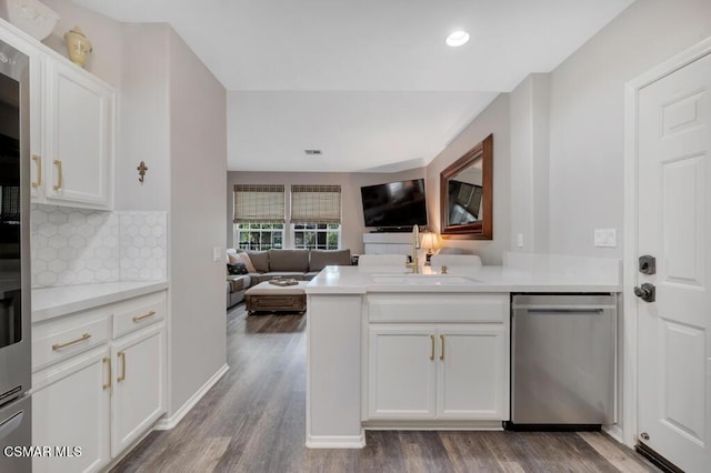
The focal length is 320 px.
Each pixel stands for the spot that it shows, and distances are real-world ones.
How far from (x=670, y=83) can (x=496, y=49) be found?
1.03 m

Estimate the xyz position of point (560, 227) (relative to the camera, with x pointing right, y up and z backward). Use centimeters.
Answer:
(151, 7, -237)

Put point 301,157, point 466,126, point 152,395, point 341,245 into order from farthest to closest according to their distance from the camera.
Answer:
point 341,245 > point 301,157 > point 466,126 > point 152,395

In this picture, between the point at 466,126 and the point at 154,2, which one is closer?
the point at 154,2

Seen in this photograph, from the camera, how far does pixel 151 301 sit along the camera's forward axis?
1852 mm

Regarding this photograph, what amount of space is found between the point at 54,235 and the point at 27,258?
1.00 metres

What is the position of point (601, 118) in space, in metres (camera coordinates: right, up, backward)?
(1.53, 0.73, -2.00)

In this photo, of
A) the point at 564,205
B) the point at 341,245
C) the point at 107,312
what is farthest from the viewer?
the point at 341,245

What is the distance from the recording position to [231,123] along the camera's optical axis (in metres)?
4.05

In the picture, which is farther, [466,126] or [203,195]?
[466,126]

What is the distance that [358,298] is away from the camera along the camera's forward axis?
5.86ft

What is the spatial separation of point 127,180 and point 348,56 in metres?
1.69

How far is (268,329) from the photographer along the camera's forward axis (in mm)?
4020

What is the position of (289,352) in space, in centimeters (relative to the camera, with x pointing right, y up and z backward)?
(-66, -116, -323)

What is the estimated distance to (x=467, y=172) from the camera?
397cm

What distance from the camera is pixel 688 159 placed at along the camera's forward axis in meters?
1.50

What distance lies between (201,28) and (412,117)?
2470 millimetres

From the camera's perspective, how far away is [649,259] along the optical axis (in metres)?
1.68

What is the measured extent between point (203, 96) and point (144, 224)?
1.10 m

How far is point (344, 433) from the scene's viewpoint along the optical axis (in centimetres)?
178

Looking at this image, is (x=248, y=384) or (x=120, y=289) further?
(x=248, y=384)

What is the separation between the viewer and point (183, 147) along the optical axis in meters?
2.17

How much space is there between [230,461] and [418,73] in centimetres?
285
